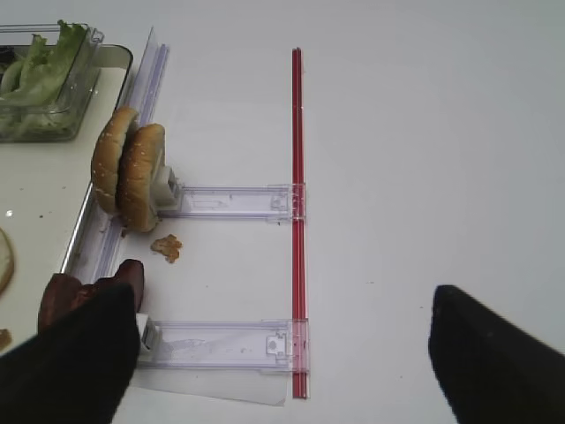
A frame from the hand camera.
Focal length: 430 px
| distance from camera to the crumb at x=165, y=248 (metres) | 0.36 |
